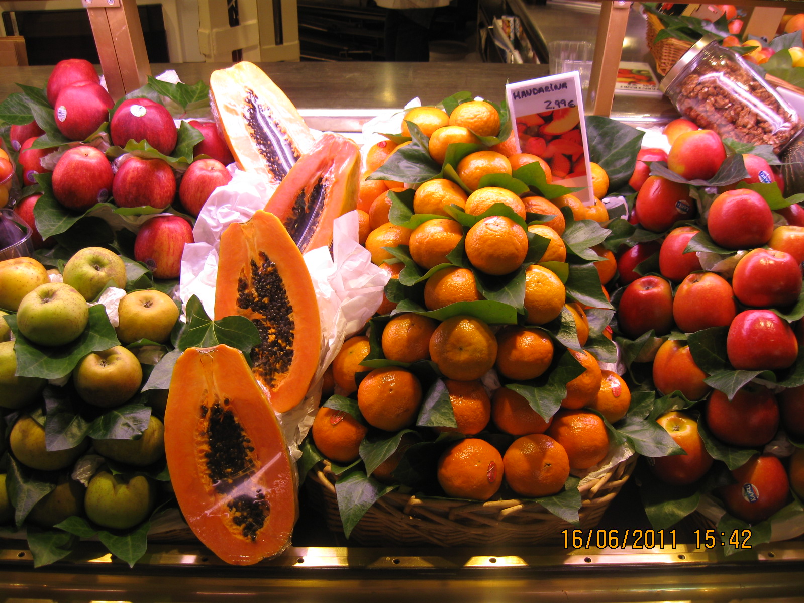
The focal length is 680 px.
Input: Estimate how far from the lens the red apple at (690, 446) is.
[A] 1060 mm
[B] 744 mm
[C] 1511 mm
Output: B
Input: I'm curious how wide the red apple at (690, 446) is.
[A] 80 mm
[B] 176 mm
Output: A
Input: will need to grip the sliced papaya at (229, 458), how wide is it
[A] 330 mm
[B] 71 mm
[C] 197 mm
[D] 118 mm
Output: D
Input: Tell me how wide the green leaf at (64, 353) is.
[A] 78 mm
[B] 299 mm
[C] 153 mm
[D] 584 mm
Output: A
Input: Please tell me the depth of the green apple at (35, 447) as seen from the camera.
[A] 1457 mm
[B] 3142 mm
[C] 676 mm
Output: C
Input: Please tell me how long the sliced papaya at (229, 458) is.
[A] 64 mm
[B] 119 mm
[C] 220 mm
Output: C
